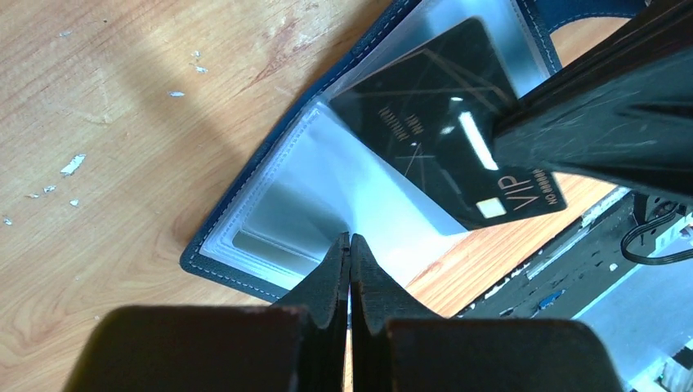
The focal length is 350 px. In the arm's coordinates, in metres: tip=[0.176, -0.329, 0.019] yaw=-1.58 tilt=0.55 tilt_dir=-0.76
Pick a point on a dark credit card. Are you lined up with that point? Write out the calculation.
Dark credit card: pixel (422, 110)
Going straight down, the gripper lands at: (338, 224)
Gap right in the image ~ 0.018 m
Gap up in the image ~ 0.057 m
Image right, in the arm's axes = (cos(yaw), sin(yaw)) = (cos(-1.58), sin(-1.58)) = (-0.009, -1.000)
Image up, in the arm's axes = (-sin(yaw), cos(yaw)) = (1.000, -0.009)
Move = gap right * image right + gap up * image up = 0.018 * (-0.009, -1.000) + 0.057 * (1.000, -0.009) = (0.057, -0.019) m
New position = tip + move = (0.176, -0.329) + (0.057, -0.019) = (0.233, -0.348) m
Distance to move = sqrt(0.057**2 + (-0.019)**2) = 0.060 m
Lined up (within 0.02 m)? 0.060 >= 0.02, so no
